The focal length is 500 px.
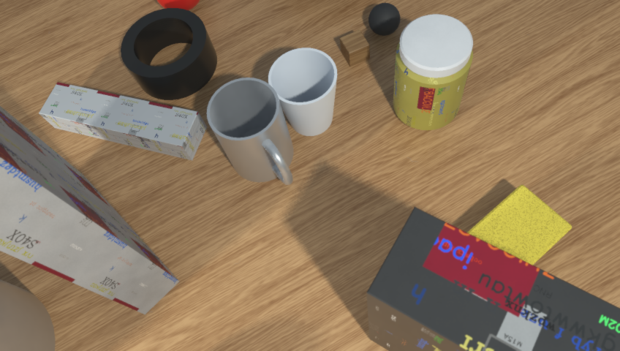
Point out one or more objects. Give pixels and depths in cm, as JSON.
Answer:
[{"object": "cup", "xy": [303, 85], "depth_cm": 59.3}, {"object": "cube", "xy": [354, 47], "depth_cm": 61.1}, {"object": "mug", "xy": [247, 118], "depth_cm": 58.3}]

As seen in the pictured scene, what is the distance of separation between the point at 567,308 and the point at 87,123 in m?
0.533

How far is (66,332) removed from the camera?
0.529 metres

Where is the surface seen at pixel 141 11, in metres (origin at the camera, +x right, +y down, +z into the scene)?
(-0.240, -0.234, 0.717)

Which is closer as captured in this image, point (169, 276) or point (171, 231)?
point (169, 276)

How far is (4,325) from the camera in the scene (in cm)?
45.3

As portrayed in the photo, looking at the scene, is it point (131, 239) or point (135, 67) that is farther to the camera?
point (135, 67)

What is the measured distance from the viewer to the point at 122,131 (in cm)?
58.7

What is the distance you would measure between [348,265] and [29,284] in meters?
0.353

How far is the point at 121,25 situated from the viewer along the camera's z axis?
2.328ft

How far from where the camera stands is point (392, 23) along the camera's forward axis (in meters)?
0.619

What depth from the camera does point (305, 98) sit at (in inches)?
24.06

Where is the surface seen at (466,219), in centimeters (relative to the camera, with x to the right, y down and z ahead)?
(16.5, 4.6, 53.2)

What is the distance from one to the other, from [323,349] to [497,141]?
0.974ft

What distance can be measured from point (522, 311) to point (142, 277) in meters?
0.337

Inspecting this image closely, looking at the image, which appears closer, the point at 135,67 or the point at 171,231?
the point at 171,231

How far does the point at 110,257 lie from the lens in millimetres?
417

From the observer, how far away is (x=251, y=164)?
538 millimetres
